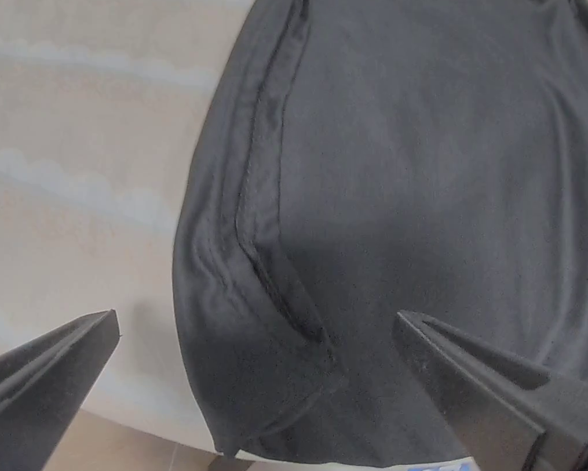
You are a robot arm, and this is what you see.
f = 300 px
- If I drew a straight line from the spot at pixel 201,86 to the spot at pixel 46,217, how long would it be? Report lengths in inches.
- roughly 4.1 in
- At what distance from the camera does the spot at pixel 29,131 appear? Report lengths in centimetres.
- roughly 11.9 cm
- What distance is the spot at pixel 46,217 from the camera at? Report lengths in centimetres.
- roughly 11.5 cm
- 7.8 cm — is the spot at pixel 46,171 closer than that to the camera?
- no
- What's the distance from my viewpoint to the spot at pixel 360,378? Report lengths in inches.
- roughly 4.6 in
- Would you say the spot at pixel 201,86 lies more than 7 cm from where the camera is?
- yes
